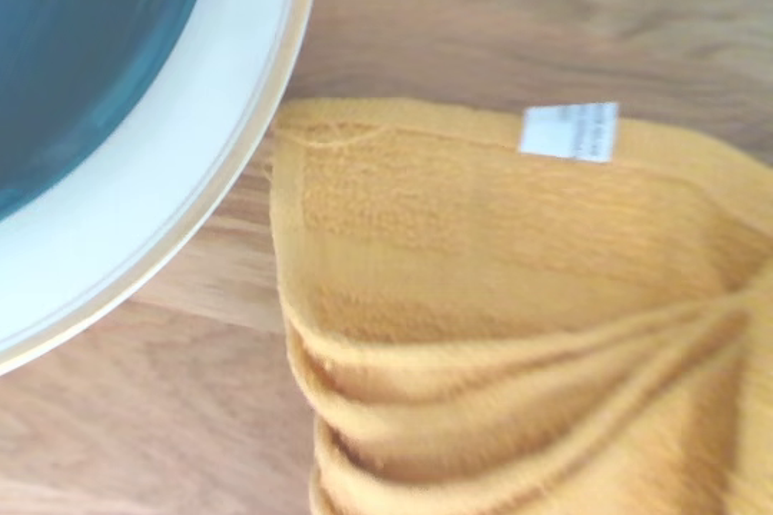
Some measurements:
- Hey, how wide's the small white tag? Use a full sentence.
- The small white tag measures 15 millimeters across.
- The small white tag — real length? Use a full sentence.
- The actual length of the small white tag is close to 26 millimeters.
